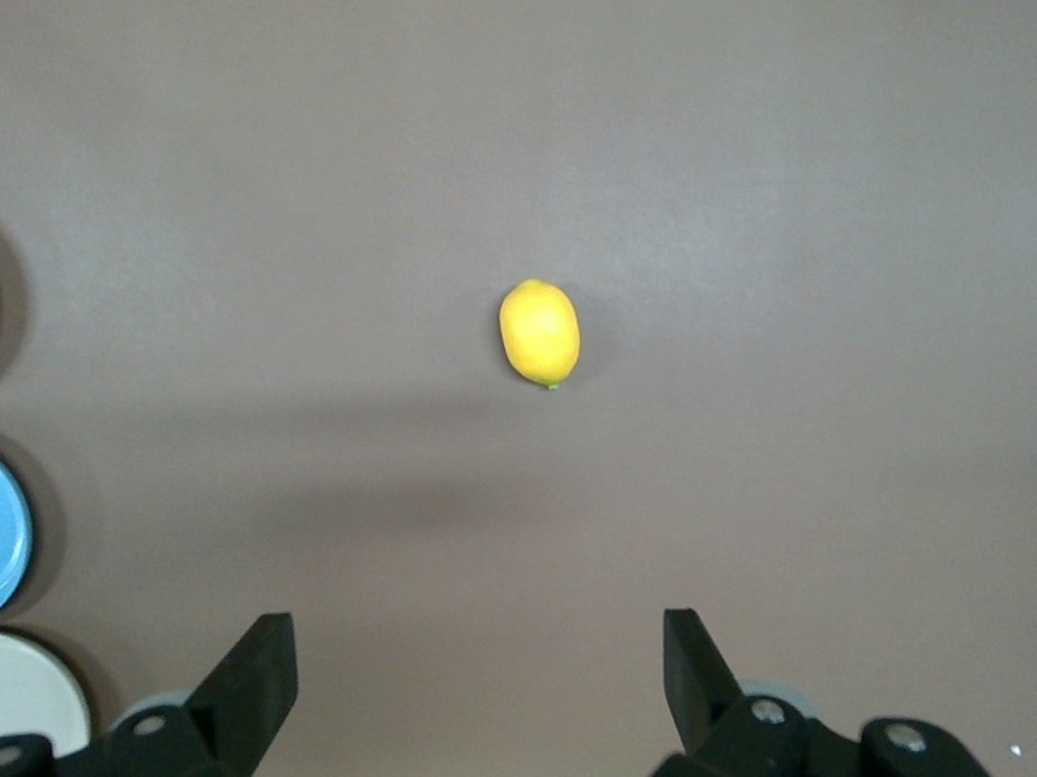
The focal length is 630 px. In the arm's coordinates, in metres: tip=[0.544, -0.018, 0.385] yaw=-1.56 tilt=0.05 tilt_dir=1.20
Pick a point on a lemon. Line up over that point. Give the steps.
Lemon: pixel (538, 314)
Where the gripper would land: (524, 417)
Offset right in the picture ≈ 0.013 m
Offset up in the picture ≈ 0.087 m
Picture right, in the arm's axes = (cos(yaw), sin(yaw)) = (cos(-1.56), sin(-1.56)) = (0.011, -1.000)
Picture up, in the arm's axes = (-sin(yaw), cos(yaw)) = (1.000, 0.011)
Move = offset right × picture right + offset up × picture up = 0.013 × (0.011, -1.000) + 0.087 × (1.000, 0.011) = (0.087, -0.012) m
New position = tip + move = (0.544, -0.018) + (0.087, -0.012) = (0.631, -0.030) m
Distance to move = √(0.087² + (-0.012)²) = 0.088 m
Lined up before moving (within 0.02 m)? 0.088 ≥ 0.02, so no
